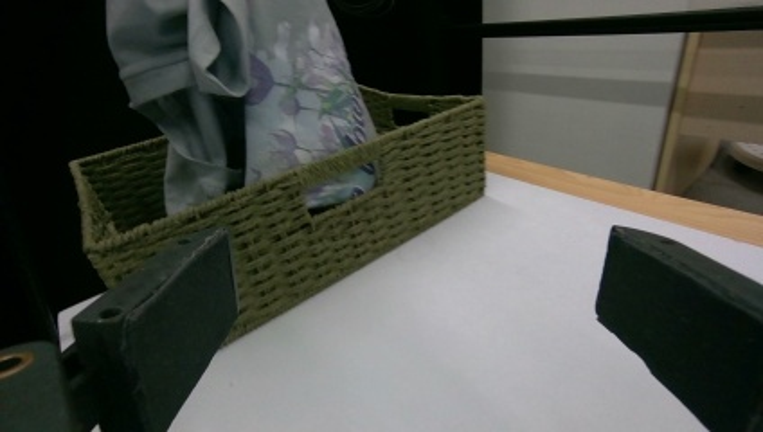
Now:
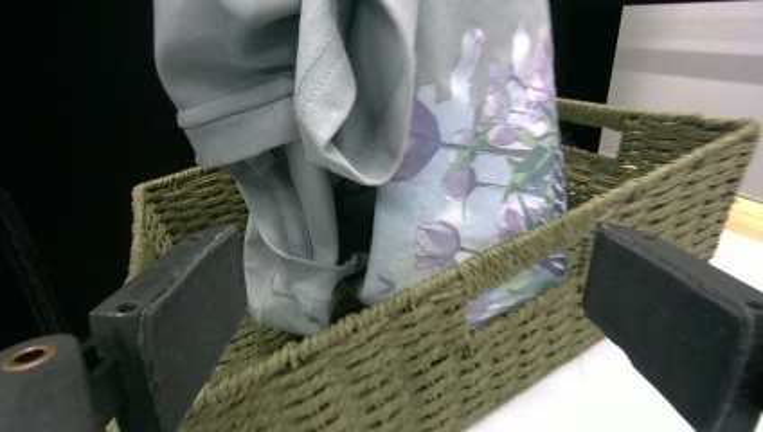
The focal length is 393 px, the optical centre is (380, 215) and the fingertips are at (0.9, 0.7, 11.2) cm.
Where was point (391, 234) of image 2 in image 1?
[254, 139]
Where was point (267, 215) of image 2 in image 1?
[180, 141]
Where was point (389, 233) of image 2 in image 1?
[253, 138]
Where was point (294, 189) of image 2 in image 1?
[195, 123]
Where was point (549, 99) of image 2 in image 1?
[341, 64]
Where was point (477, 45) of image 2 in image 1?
[287, 30]
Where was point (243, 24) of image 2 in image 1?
[158, 17]
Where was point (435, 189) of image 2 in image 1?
[276, 109]
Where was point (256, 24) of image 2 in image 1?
[165, 17]
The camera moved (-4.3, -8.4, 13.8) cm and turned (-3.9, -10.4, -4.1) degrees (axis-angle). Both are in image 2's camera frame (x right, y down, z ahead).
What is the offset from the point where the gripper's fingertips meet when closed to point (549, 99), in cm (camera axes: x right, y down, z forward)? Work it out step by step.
Same point in image 1: (341, 64)
Lens distortion: small
Without the rotation = (341, 64) rotated by (3.9, 10.4, 4.1) degrees = (425, 32)
Disparity in x = 425 - 549 = -124 px
Pixels from centre = 425 - 380 = 45 px
Depth = (focal length * move right - pixels from centre * move ahead) / disparity = (393 * (-4.3) - 45 * 13.8) / (-124) = (-1689.9 - 621) / (-124) = -2310.9 / (-124) = 18.6 cm
Right of the camera = (x - centre x) * depth / focal length = (549 - 380) * 18.6 / 393 = 8.0 cm
Down from the camera = (y - centre y) * depth / focal length = (99 - 215) * 18.6 / 393 = -5.5 cm
Offset = (right, down, depth) - fingertips = (8.0, -5.5, 18.6) - (0.9, 0.7, 11.2) = (7.1, -6.2, 7.4) cm
Between the fingers? no
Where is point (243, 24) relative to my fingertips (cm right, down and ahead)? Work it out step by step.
Same point in image 1: (158, 17)
Lens distortion: small, but the shift is too small to rely on once the turn is undone
Depth by eye: about 13.8 cm
Right of the camera = (x - centre x) * depth / focal length = (243 - 380) * 13.8 / 393 = -4.8 cm
Down from the camera = (y - centre y) * depth / focal length = (24 - 215) * 13.8 / 393 = -6.7 cm
Offset = (right, down, depth) - fingertips = (-4.8, -6.7, 13.8) - (0.9, 0.7, 11.2) = (-5.7, -7.4, 2.6) cm
Between the fingers? no
